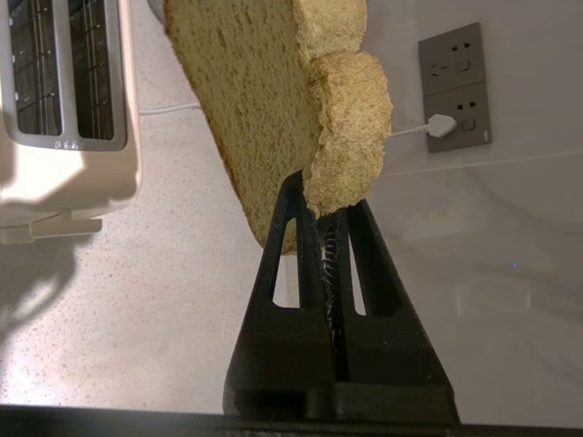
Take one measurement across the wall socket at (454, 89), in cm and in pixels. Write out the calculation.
Actual size ~ 16.8 cm
Edges: (448, 32), (460, 147)
Size in pixels = sqrt((460 - 448)**2 + (147 - 32)**2) = 116 px
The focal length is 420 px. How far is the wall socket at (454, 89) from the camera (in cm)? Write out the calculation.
Depth = focal length * actual size / size in pixels = 420 * 16.8 / 116 = 60.8 cm
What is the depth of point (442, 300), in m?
0.598
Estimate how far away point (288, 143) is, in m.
0.119
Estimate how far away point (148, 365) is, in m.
0.524
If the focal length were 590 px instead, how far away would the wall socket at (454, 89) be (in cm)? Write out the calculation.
Depth = focal length * actual size / size in pixels = 590 * 16.8 / 116 = 85.4 cm
